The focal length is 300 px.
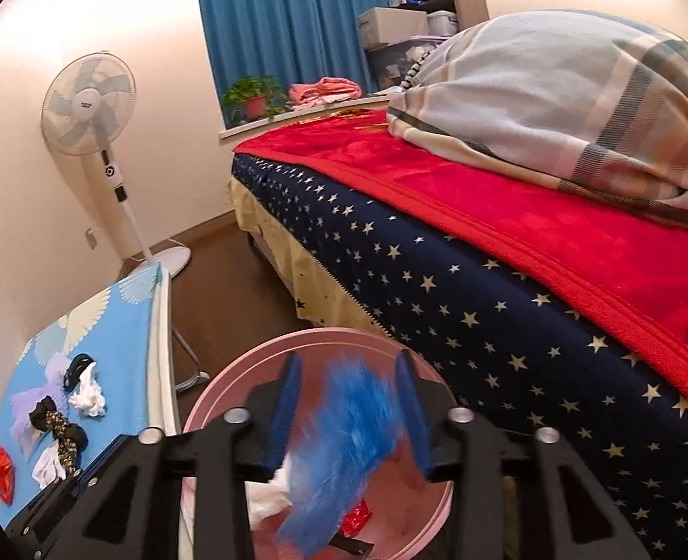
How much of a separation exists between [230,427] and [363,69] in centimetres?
260.4

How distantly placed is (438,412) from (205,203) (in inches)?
63.52

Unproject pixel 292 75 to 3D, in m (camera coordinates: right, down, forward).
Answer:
(-0.382, -1.504, 1.799)

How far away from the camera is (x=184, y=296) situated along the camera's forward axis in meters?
1.08

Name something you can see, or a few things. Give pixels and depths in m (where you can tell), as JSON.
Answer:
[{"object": "bed", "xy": [493, 260], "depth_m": 0.165}, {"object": "pink bin", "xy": [309, 352], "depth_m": 0.315}, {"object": "blurred blue plastic bag", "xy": [343, 440]}, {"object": "standing fan", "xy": [90, 109]}]

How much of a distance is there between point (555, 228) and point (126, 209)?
4.728ft

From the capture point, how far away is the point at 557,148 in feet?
0.56

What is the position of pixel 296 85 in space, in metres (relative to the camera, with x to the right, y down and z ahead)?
(-0.329, -1.333, 1.717)

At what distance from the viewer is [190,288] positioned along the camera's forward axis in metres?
1.13

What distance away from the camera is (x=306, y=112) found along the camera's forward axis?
145.7 cm

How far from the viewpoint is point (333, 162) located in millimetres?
359

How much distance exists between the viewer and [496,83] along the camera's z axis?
0.699 ft

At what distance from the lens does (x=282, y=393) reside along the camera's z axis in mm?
88

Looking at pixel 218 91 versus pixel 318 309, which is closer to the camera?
pixel 318 309

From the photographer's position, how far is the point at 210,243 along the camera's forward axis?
1.46 m

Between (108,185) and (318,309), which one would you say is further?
(108,185)

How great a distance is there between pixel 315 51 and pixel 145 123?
1.40m

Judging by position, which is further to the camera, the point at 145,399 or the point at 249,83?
the point at 249,83
